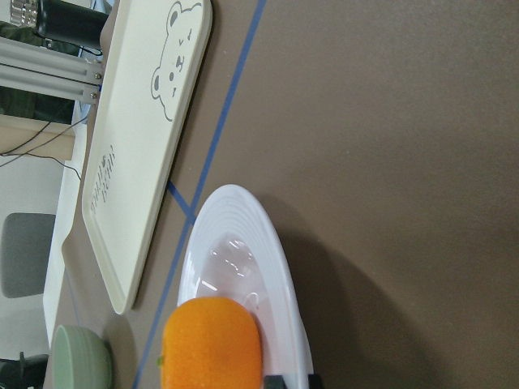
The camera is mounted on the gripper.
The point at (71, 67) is 5 cm above the table.
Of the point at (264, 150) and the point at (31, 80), the point at (31, 80) is higher.
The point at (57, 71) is 7 cm above the table.
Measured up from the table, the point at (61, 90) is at 6 cm.
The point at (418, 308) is 0 cm above the table.
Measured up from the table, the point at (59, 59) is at 7 cm.
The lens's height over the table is 16 cm.
